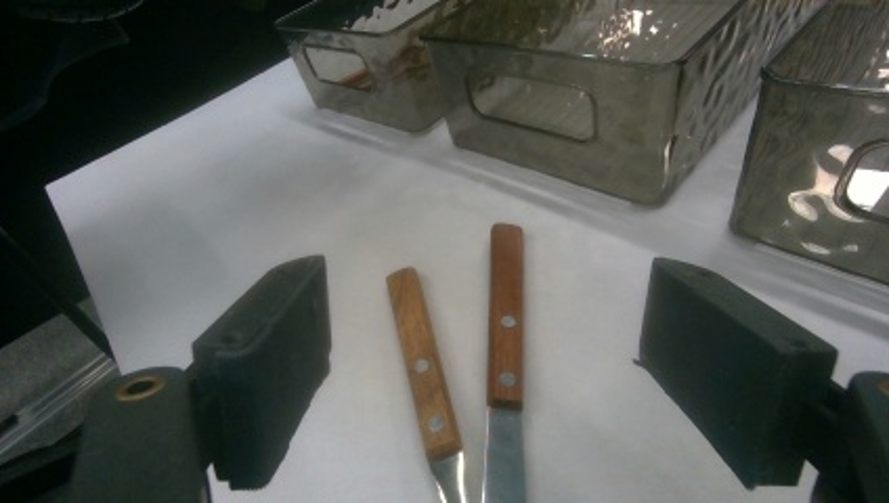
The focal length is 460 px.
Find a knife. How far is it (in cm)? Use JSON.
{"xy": [443, 445], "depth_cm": 16.0}
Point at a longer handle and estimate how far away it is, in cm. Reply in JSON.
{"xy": [508, 239], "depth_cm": 22.6}
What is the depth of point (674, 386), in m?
0.089
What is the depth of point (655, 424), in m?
0.160
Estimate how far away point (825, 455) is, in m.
0.063
